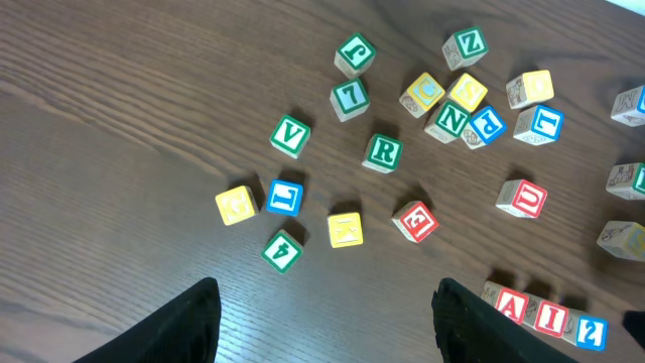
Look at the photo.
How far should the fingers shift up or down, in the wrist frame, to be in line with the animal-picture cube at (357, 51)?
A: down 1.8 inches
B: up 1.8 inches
B
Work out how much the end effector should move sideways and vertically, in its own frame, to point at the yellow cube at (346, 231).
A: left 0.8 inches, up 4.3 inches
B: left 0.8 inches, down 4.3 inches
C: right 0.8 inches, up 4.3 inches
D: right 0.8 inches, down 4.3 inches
D
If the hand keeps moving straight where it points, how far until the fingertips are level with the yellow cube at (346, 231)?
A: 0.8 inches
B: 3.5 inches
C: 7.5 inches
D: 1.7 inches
C
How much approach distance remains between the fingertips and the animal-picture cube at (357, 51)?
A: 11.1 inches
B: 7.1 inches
A
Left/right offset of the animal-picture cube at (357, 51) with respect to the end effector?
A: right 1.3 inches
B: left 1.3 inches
A
